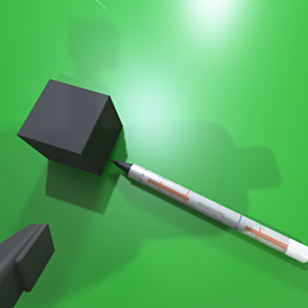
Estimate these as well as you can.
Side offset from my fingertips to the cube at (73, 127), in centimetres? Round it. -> left by 6cm
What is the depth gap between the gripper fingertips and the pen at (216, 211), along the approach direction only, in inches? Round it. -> 2in
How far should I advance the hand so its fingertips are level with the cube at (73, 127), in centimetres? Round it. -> 5cm
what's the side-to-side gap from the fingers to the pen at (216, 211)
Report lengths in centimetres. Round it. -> right by 2cm
